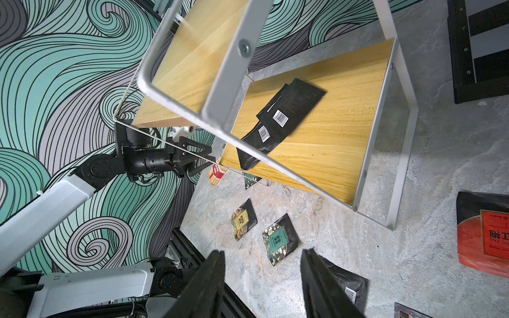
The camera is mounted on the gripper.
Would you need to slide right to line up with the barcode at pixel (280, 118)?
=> Yes
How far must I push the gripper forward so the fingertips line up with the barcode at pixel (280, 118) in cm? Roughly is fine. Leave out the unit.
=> 22
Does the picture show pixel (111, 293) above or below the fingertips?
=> Below
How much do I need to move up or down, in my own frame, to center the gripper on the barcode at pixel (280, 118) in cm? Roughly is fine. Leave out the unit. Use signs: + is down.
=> -1
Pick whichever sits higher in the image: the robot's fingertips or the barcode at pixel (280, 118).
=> The barcode at pixel (280, 118)
